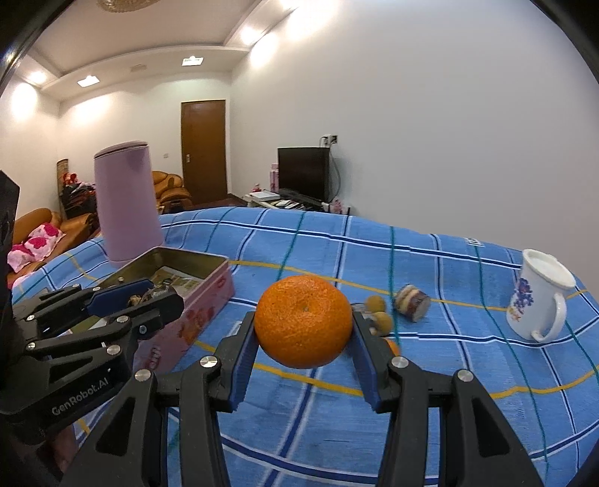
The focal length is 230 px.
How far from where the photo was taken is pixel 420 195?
1191 millimetres

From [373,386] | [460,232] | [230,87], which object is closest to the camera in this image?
[373,386]

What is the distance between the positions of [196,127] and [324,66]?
3.004 metres

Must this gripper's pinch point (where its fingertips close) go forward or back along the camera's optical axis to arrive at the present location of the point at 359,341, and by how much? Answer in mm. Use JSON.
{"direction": "back", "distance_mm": 38}

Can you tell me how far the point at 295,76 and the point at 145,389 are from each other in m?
2.582

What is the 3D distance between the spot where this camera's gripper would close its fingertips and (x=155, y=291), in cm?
11.0

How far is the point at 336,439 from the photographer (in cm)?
12.4

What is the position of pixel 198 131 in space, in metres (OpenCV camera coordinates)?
(-1.917, -2.347, 3.485)

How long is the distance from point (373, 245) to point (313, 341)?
274 millimetres

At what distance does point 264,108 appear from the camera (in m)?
2.486

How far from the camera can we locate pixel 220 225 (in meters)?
0.406

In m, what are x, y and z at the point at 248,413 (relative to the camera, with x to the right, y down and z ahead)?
(-0.041, 0.117, 0.143)

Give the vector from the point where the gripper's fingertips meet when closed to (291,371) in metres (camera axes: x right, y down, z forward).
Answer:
(-0.010, 0.061, 0.052)

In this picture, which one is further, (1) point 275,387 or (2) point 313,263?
(2) point 313,263

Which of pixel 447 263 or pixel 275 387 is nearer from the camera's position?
pixel 275 387

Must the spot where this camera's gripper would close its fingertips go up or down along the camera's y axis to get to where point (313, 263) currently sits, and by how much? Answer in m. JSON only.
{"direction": "up", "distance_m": 0.029}

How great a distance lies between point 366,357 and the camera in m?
0.080

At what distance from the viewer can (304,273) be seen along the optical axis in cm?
31.6

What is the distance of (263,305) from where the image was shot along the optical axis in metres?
0.103

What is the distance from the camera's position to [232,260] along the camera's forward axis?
35.2 cm

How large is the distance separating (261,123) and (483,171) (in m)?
2.683

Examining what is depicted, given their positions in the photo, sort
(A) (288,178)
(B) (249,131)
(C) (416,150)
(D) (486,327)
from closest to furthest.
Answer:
1. (D) (486,327)
2. (C) (416,150)
3. (A) (288,178)
4. (B) (249,131)

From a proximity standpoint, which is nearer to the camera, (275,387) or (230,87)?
(275,387)

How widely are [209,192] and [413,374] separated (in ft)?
15.073

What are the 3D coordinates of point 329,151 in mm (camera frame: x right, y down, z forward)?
(208, -815, 1616)

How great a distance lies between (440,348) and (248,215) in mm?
373

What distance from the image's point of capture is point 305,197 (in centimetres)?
194.2
